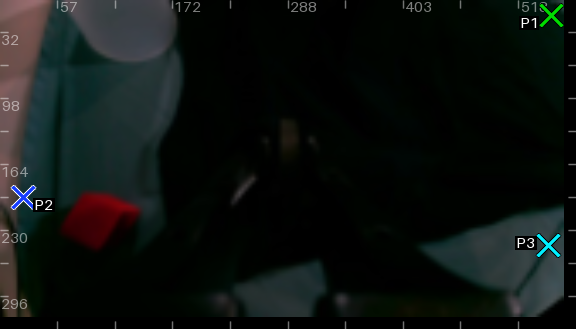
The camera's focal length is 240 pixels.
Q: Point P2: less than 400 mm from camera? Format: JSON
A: {"result": true}
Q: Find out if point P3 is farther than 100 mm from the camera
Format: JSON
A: {"result": true}
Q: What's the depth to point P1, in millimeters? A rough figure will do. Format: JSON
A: {"result_mm": 299}
